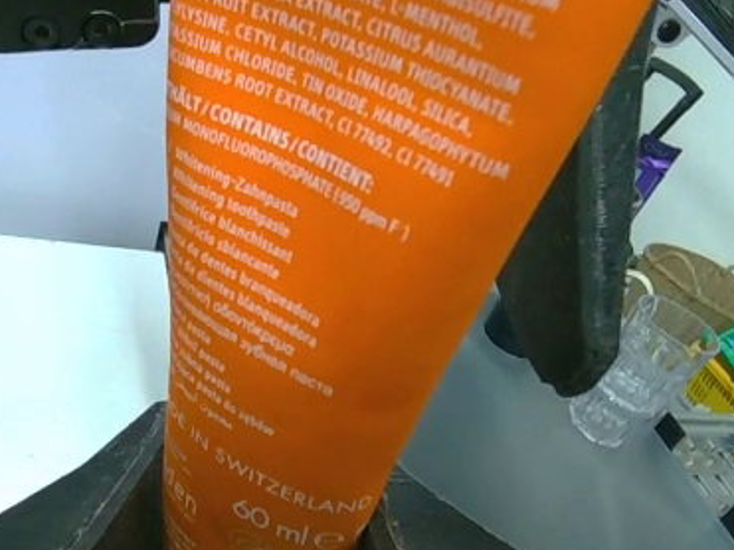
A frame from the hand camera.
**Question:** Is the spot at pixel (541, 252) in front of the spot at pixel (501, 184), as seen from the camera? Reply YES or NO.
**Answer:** NO

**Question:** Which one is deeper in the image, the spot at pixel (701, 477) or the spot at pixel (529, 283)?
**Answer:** The spot at pixel (701, 477)

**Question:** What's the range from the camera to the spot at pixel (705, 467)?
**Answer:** 0.826 metres

